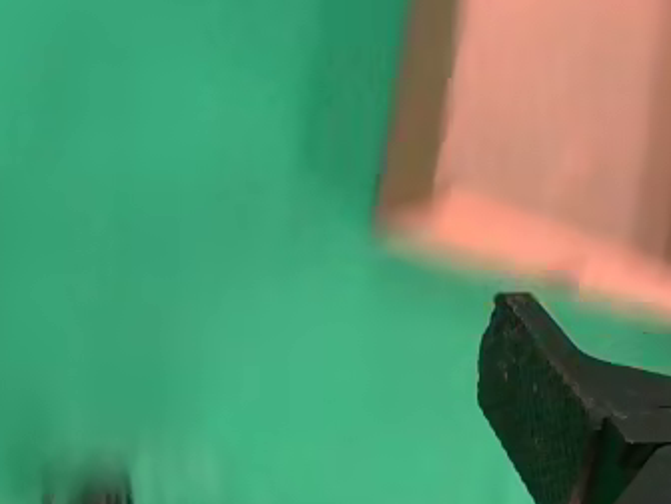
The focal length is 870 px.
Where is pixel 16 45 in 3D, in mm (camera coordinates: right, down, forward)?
(-121, -80, 318)

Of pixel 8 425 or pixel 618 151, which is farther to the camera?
pixel 618 151

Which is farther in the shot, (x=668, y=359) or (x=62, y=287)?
(x=668, y=359)

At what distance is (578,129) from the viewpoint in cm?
44.1

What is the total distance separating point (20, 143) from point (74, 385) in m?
0.09

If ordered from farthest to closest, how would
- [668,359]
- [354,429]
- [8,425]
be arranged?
[668,359]
[354,429]
[8,425]

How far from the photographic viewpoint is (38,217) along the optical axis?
315 mm

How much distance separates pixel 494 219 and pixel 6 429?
21.3cm

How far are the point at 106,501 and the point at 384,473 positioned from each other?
119mm

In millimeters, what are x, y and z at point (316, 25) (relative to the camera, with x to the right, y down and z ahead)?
(-10, -97, 381)

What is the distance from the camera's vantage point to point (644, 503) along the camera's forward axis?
100 millimetres

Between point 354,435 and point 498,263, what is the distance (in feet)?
0.34

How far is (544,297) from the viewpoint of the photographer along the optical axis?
1.384 feet

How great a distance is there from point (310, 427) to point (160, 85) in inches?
5.95

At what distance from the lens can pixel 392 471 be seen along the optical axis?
0.38m

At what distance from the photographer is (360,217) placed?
0.38m

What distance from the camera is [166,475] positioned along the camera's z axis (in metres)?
0.33

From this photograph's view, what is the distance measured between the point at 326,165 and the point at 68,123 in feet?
0.36

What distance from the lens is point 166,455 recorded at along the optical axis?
0.33 meters

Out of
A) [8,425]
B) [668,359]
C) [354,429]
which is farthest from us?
[668,359]

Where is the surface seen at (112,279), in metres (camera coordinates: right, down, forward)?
(-0.086, 0.010, 0.326)

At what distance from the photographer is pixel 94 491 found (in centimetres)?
31.5

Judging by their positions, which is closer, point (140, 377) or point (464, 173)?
point (140, 377)
